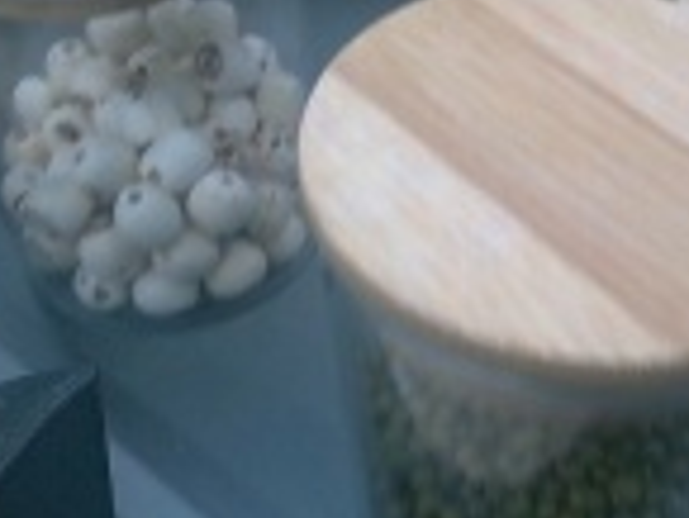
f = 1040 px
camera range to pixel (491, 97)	11.5 cm
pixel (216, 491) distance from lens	16.5 cm
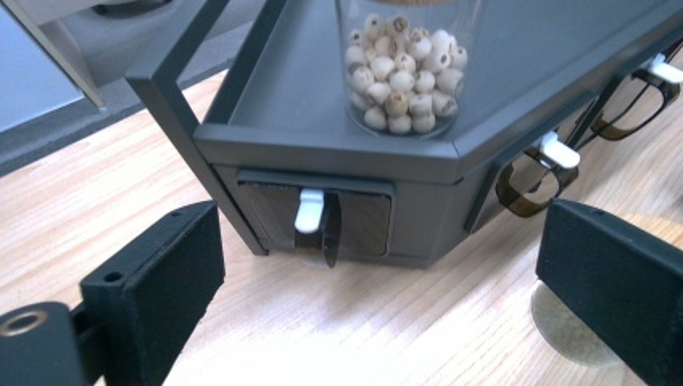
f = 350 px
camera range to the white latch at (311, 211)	17.4 cm
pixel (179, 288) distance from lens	7.3 cm
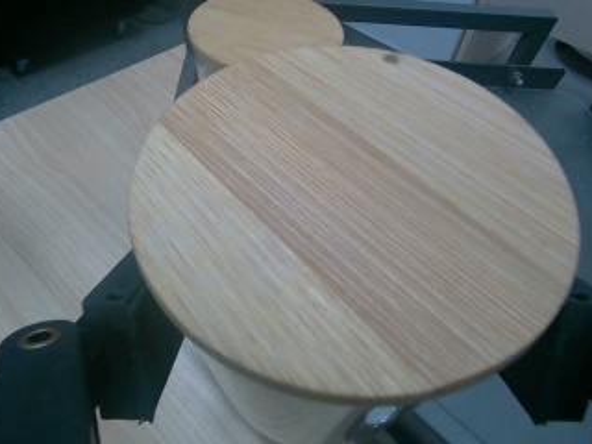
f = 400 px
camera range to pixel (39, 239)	30.8 cm
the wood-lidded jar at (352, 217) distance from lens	6.5 cm
